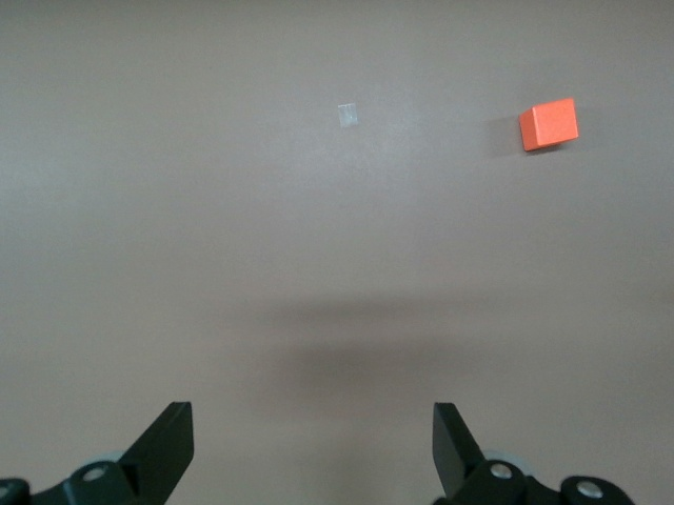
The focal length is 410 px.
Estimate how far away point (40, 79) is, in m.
0.579
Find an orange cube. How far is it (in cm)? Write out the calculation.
Location: (549, 123)
Edges: (544, 103), (553, 144)
Size in the image = sqrt((553 - 544)^2 + (144 - 103)^2) = 42 px
Real size: about 5.1 cm
Distance from the camera = focal length * real size / size in the image = 410 * 5.1 / 42 = 49.8 cm
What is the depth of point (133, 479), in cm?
11.1
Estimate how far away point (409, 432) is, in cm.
60.3
